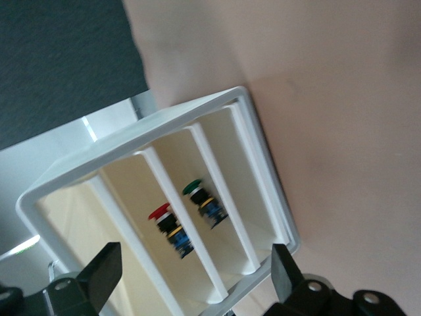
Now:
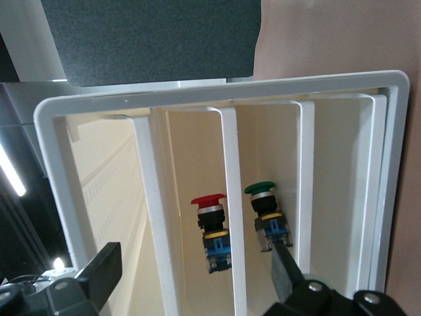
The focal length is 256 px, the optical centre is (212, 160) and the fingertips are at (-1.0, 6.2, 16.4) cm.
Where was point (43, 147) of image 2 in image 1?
[32, 225]
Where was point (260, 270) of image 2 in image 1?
[217, 242]
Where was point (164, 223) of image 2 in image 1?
[137, 239]
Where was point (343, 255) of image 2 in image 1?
[260, 202]
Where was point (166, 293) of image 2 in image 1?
[159, 285]
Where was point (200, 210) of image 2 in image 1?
[157, 220]
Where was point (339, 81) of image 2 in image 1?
[207, 106]
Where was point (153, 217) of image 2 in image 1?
[128, 237]
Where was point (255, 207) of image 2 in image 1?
[194, 201]
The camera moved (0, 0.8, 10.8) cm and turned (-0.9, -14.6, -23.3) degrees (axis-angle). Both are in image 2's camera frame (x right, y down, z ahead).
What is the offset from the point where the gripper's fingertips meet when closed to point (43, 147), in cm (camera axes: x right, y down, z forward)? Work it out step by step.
Match in image 1: (32, 225)
Lens distortion: small
Corrected for the turn = (32, 225) rotated by (0.9, 14.6, 23.3) degrees = (107, 158)
Shift in x = 107 - 43 = 64 px
Pixels from centre = 107 - 212 = -105 px
Depth = (focal length * move right - pixels from centre * move ahead) / shift = (256 * 0 - (-105) * 10.8) / 64 = (0 - (-1134)) / 64 = 1134 / 64 = 17.7 cm
Right of the camera: about -11.8 cm
Down from the camera: about -1.0 cm
Offset = (right, down, depth) - fingertips = (-11.8, -1.0, 17.7) - (-1.0, 6.2, 16.4) = (-10.8, -7.2, 1.3) cm
Would closing now pinch that exact spot? no
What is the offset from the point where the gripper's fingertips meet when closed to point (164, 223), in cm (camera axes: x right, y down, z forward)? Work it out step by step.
Match in image 1: (137, 239)
Lens distortion: small
Corrected for the turn = (137, 239) rotated by (0.9, 14.6, 23.3) degrees = (180, 209)
Shift in x = 180 - 164 = 16 px
Pixels from centre = 180 - 212 = -32 px
Depth = (focal length * move right - pixels from centre * move ahead) / shift = (256 * 0 - (-32) * 10.8) / 16 = (0 - (-345.6)) / 16 = 345.6 / 16 = 21.6 cm
Right of the camera = (x - centre x) * depth / focal length = (164 - 212) * 21.6 / 256 = -4.1 cm
Down from the camera = (y - centre y) * depth / focal length = (223 - 160) * 21.6 / 256 = 5.3 cm
Offset = (right, down, depth) - fingertips = (-4.1, 5.3, 21.6) - (-1.0, 6.2, 16.4) = (-3.1, -0.9, 5.2) cm
Would closing now pinch that exact spot? no
